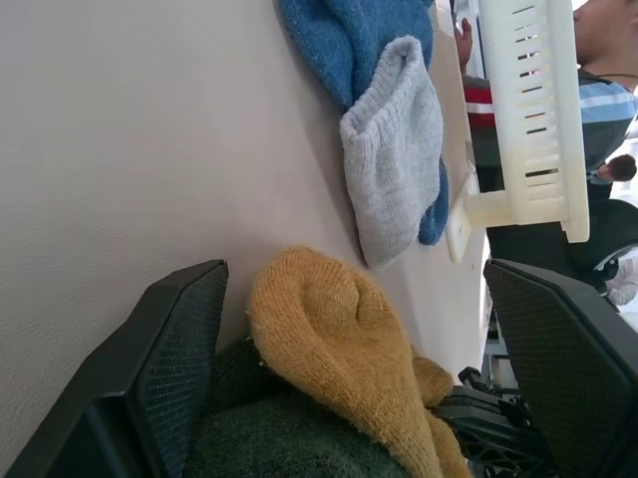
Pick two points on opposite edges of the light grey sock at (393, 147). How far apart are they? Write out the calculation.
Physical size: about 9.3 cm
Endpoints: (384, 50), (404, 250)
Size in the image = sqrt((404 - 384)^2 + (250 - 50)^2) = 201 px
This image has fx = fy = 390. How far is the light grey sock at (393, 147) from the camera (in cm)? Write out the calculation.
Depth = focal length * physical size / size in the image = 390 * 9.3 / 201 = 18.0 cm
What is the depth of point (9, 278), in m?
0.067
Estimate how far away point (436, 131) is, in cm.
21.4
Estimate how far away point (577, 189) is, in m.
0.252
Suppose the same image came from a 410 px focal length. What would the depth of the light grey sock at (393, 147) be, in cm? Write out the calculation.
Depth = focal length * physical size / size in the image = 410 * 9.3 / 201 = 19.0 cm
